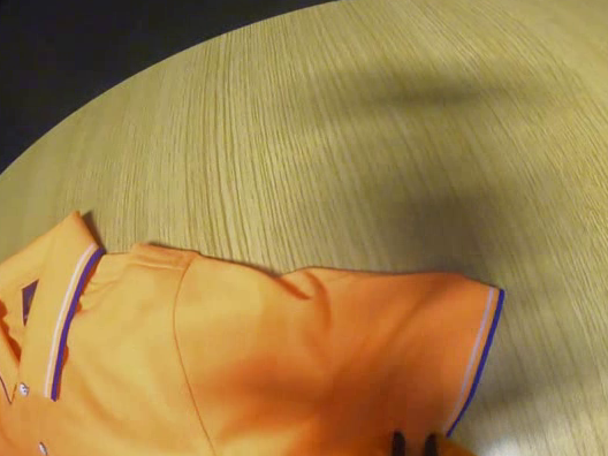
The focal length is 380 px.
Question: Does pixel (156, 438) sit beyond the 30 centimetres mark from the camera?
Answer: no

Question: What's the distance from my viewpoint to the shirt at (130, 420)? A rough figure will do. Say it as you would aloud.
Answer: fifteen centimetres

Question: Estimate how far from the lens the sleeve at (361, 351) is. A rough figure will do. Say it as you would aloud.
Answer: fourteen centimetres

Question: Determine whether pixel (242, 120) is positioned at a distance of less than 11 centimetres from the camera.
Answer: no

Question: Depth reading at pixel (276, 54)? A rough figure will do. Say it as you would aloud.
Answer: twenty-three centimetres

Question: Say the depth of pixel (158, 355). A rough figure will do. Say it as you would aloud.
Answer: sixteen centimetres

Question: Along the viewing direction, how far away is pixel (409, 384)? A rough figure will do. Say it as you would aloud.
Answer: twelve centimetres

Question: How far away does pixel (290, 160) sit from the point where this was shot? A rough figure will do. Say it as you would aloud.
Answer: eighteen centimetres

